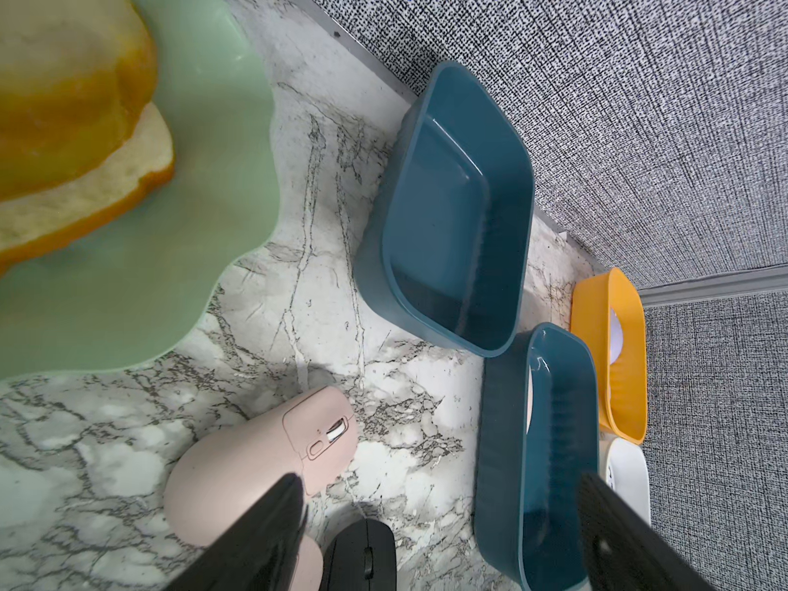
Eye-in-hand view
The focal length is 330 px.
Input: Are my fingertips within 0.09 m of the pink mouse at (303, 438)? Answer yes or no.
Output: No.
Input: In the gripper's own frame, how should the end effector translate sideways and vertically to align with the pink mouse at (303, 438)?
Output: 78 mm to the left; 72 mm down.
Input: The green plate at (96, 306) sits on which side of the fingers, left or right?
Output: Left.
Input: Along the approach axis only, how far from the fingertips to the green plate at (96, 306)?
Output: About 72 mm.
